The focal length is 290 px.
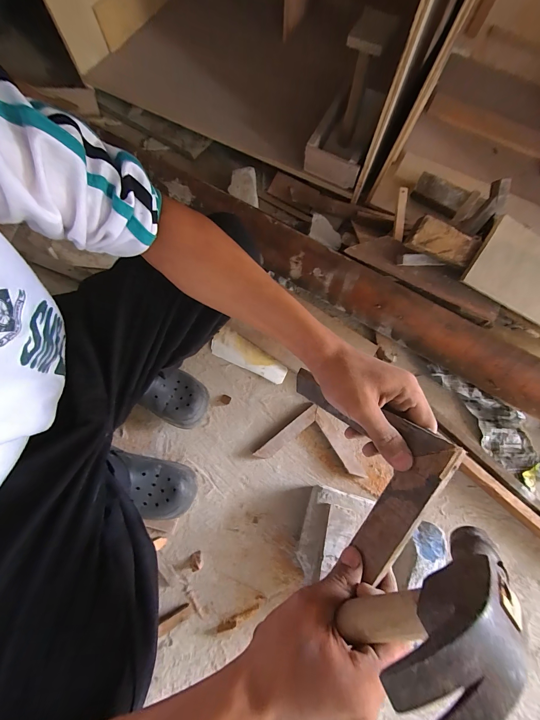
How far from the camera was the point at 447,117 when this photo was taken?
0.905m

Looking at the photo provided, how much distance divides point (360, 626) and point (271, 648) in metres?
0.063

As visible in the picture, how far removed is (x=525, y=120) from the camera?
101.2cm

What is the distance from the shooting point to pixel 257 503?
2.115ft

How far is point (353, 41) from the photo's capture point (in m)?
0.583

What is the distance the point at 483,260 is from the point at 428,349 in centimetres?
22.1

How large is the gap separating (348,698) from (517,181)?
1257 millimetres

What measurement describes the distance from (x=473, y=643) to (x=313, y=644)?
0.105m

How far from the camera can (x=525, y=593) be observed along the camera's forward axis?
23.84 inches

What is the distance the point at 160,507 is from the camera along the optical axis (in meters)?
0.580

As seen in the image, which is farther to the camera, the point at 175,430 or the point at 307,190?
the point at 307,190

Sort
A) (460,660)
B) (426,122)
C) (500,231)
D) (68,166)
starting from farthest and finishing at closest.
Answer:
1. (426,122)
2. (500,231)
3. (68,166)
4. (460,660)

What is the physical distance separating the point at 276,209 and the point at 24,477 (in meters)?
0.822

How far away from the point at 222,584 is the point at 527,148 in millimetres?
1472

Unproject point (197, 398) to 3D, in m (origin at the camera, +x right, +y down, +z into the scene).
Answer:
(-0.159, 0.085, 0.627)

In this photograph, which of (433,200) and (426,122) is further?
(426,122)

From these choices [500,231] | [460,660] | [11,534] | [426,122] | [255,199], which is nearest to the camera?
[460,660]

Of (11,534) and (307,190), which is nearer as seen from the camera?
(11,534)

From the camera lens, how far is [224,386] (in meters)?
0.713

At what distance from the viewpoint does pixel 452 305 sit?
678mm

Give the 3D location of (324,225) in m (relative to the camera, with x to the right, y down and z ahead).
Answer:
(0.145, -0.355, 0.760)

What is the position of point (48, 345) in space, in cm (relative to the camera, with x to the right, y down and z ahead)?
(-23.9, -1.6, 30.9)

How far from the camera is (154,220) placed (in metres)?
0.272
